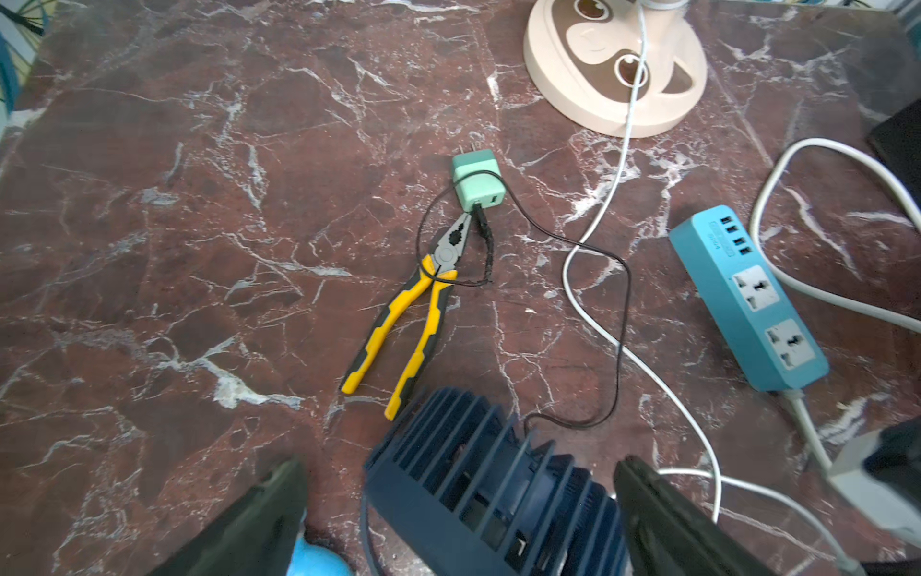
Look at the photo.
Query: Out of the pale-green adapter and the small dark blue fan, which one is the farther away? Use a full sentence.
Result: Of the pale-green adapter and the small dark blue fan, the more distant from the viewpoint is the pale-green adapter.
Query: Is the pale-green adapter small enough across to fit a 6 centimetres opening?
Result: Yes
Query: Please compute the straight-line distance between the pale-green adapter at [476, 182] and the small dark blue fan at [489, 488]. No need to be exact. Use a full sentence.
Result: The pale-green adapter and the small dark blue fan are 23 centimetres apart.
